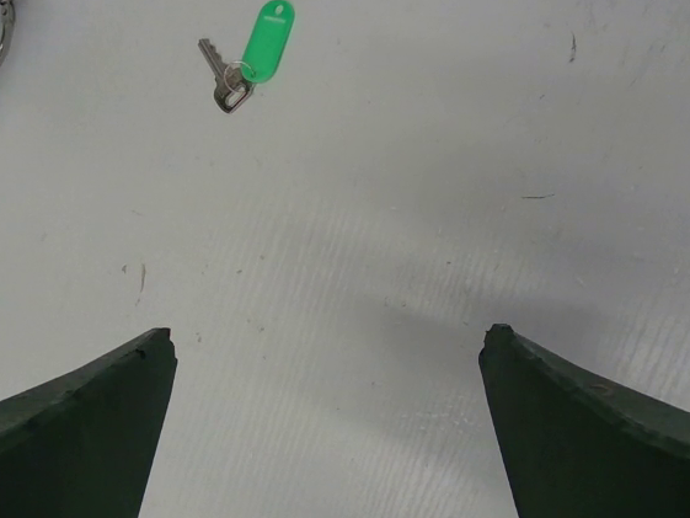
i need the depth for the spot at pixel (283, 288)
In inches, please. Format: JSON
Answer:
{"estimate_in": 11.4}
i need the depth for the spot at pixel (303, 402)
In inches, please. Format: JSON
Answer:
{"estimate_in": 11.1}
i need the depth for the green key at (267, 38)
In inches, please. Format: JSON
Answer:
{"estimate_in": 11.8}
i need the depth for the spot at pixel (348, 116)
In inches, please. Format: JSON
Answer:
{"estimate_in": 11.2}
